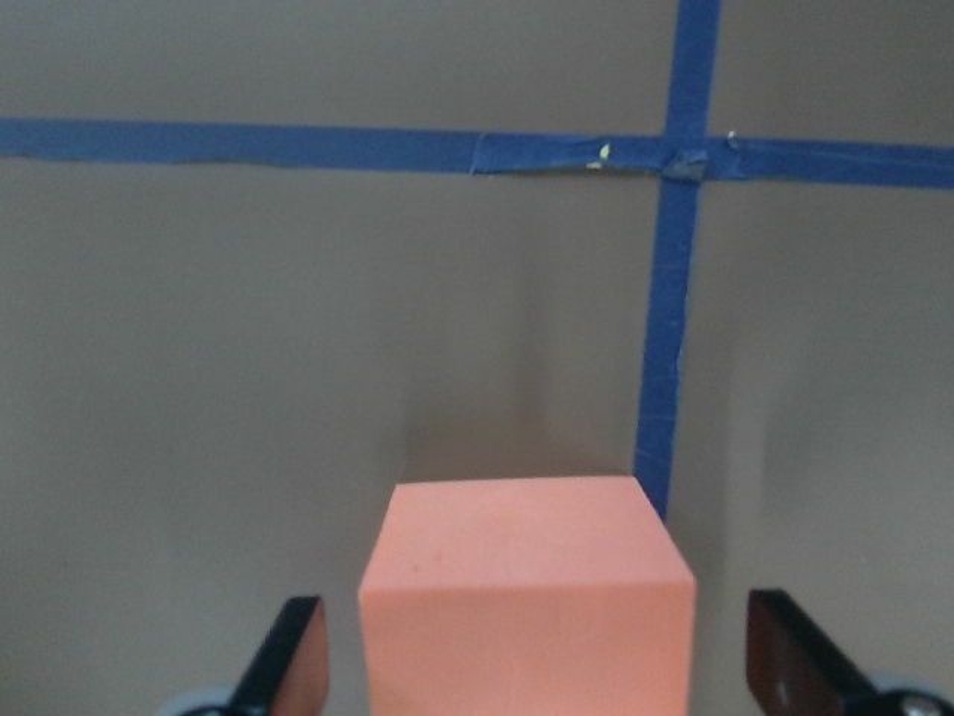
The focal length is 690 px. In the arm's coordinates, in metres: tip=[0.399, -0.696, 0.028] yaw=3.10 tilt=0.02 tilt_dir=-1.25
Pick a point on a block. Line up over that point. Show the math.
Block: pixel (525, 589)
Spot straight below the gripper: (531, 609)
Gap right in the picture ≈ -0.004 m
Gap up in the picture ≈ 0.022 m
Picture right, in the arm's axes = (cos(yaw), sin(yaw)) = (cos(3.10), sin(3.10)) = (-0.999, 0.042)
Picture up, in the arm's axes = (-sin(yaw), cos(yaw)) = (-0.042, -0.999)
Move = gap right × picture right + gap up × picture up = -0.004 × (-0.999, 0.042) + 0.022 × (-0.042, -0.999) = (0.003, -0.022) m
New position = tip + move = (0.399, -0.696) + (0.003, -0.022) = (0.402, -0.718) m
Length of the move = √(0.003² + (-0.022)²) = 0.022 m
Lined up before moving (within 0.02 m)? 0.022 ≥ 0.02, so no
